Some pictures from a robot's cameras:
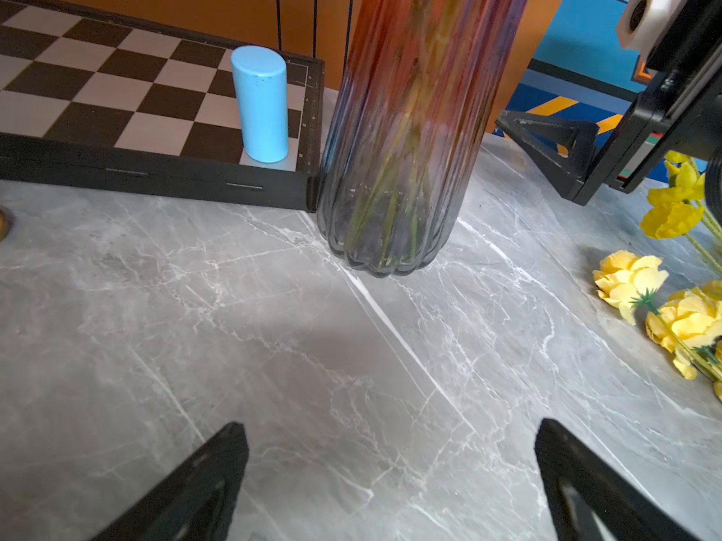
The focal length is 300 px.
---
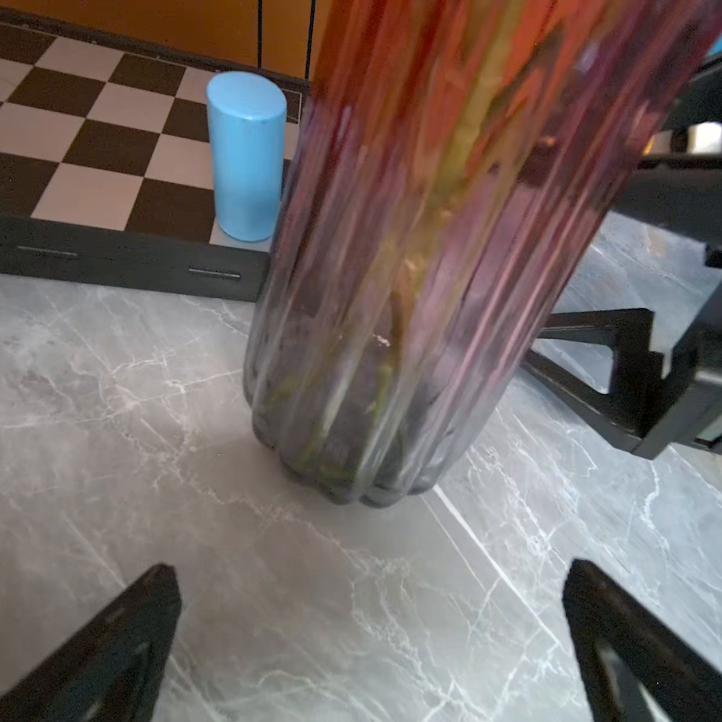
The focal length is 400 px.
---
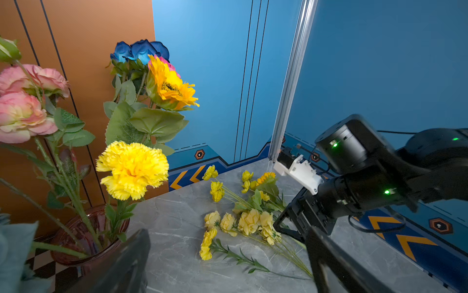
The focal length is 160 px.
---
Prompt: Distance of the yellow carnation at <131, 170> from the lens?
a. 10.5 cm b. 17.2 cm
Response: b

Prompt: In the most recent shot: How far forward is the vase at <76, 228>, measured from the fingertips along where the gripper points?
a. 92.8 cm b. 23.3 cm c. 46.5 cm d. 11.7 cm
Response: d

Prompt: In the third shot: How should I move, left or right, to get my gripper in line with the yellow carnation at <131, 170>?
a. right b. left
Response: b

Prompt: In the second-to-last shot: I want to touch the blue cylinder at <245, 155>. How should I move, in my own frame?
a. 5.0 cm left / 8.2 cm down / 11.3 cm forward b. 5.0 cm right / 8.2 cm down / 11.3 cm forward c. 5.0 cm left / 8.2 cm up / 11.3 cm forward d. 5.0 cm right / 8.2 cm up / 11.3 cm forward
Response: c

